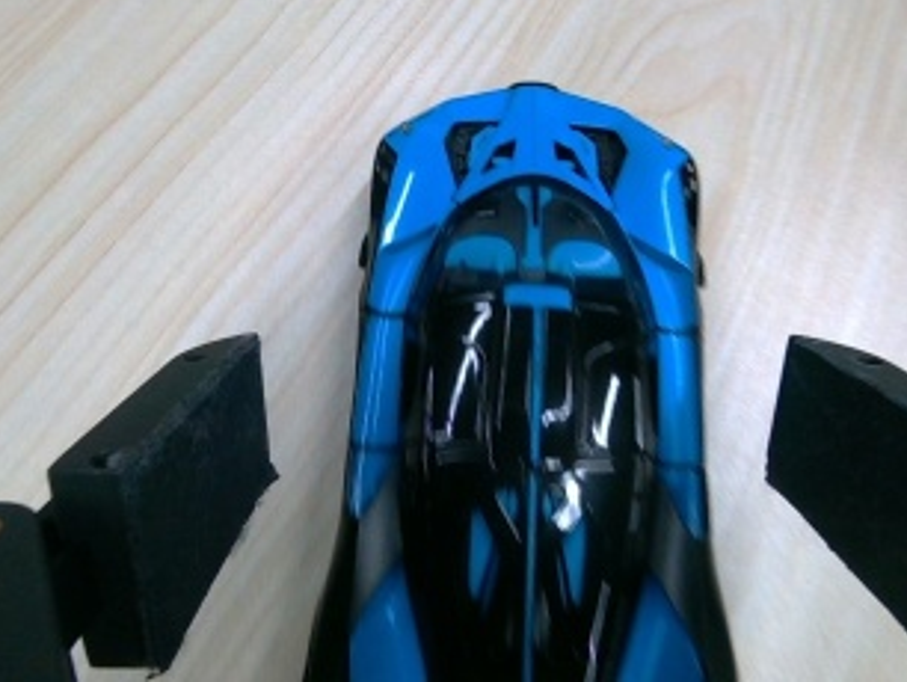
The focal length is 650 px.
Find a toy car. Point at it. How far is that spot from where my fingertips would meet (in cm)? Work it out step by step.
Where the fingertips would meet: pixel (517, 369), depth: about 11.4 cm
Toy car: pixel (520, 564), depth: about 10.0 cm
Forward = object depth - fingertip depth = 10.0 - 11.4 = -1.4 cm
Right of the fingertips: about -0.1 cm
Down from the fingertips: about 3.0 cm
Straight-line distance = sqrt(forward^2 + right^2 + down^2) = sqrt((-1.4)^2 + (-0.1)^2 + 3.0^2) = 3.3 cm
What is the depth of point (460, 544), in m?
0.103
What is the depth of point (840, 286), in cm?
14.7
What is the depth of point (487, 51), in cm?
17.2
